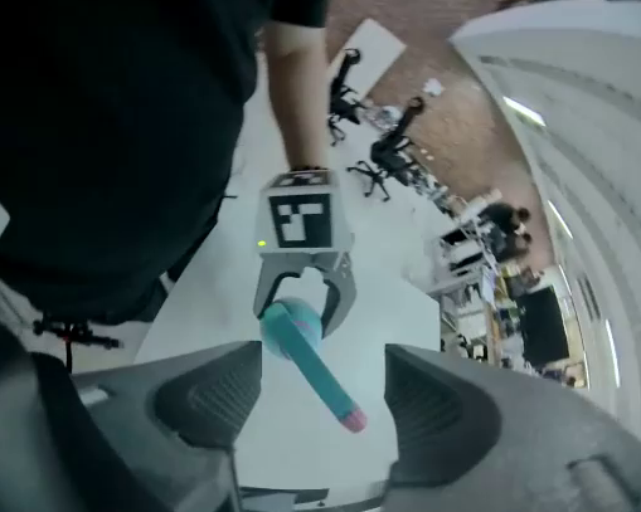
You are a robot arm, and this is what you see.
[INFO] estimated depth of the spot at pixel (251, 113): 67 inches
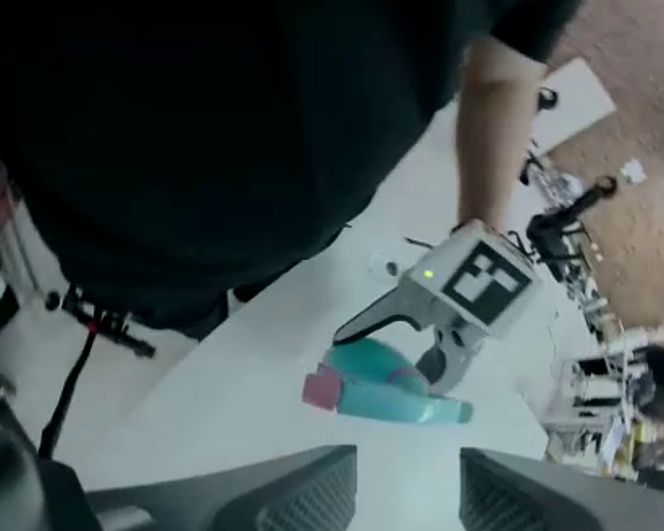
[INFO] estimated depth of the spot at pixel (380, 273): 17 inches
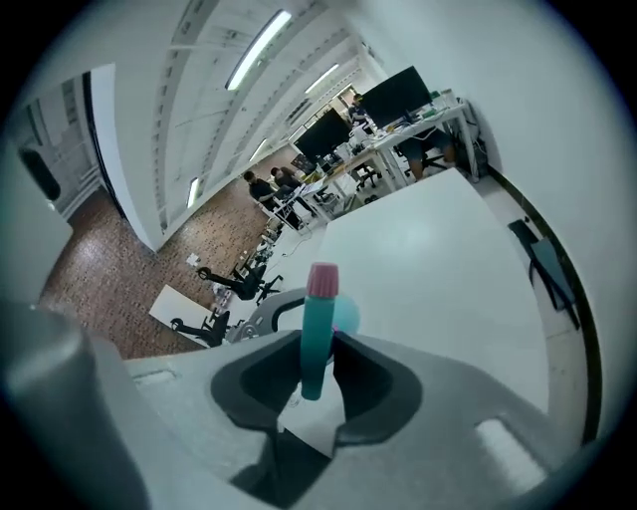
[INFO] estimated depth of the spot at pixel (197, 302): 125 inches
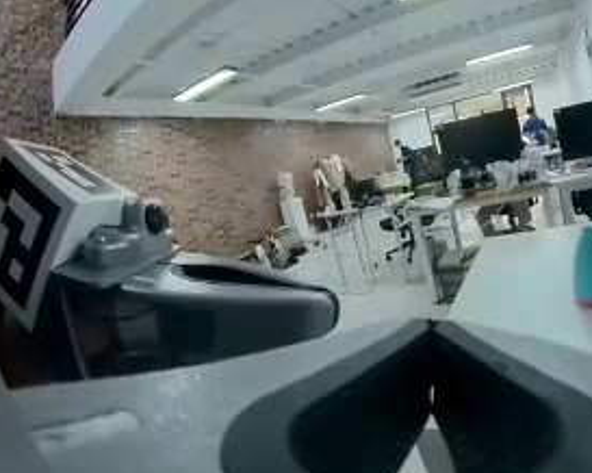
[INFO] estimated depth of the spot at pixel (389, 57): 146 inches
